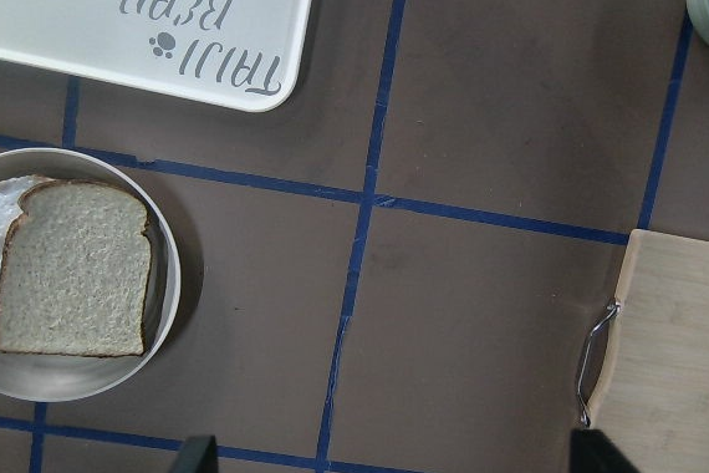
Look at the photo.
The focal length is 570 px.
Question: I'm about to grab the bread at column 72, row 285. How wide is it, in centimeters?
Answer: Approximately 10.9 cm

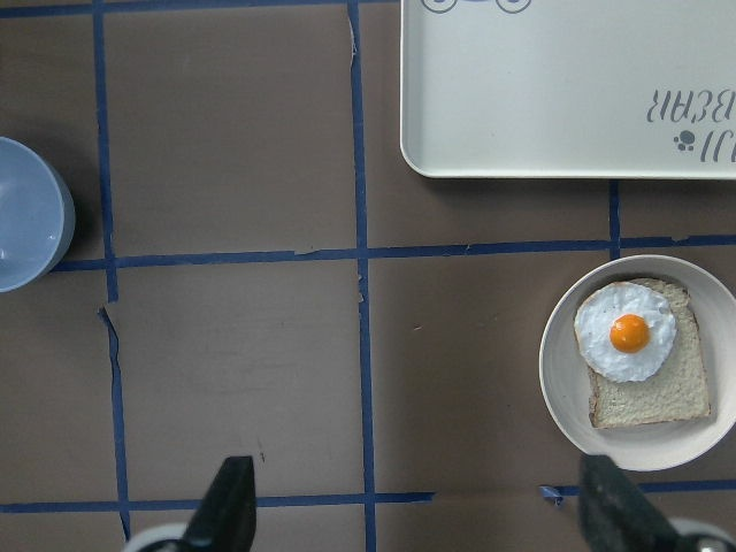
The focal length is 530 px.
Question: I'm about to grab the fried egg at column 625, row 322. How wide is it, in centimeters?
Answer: Approximately 9.2 cm

